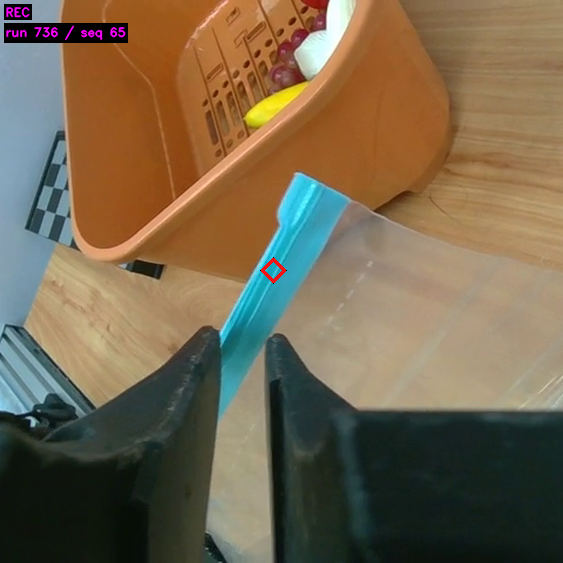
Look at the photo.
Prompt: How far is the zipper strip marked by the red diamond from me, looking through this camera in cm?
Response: Roughly 14.6 centimeters.

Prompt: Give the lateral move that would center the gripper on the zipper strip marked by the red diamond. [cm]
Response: Right: 1.0 centimeters.

